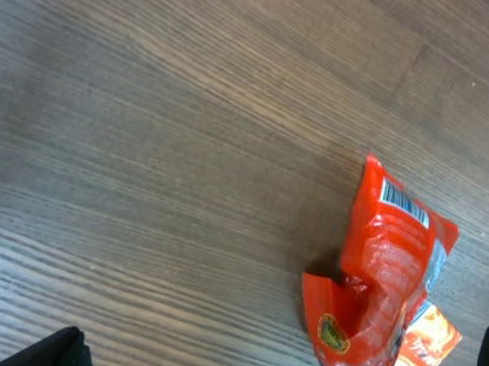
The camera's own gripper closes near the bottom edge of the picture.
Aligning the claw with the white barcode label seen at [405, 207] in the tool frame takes 7.7 centimeters to the right and 3.7 centimeters down.
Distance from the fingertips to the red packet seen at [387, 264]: 15.8 centimeters.
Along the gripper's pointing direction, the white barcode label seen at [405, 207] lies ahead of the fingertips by 15.6 centimeters.
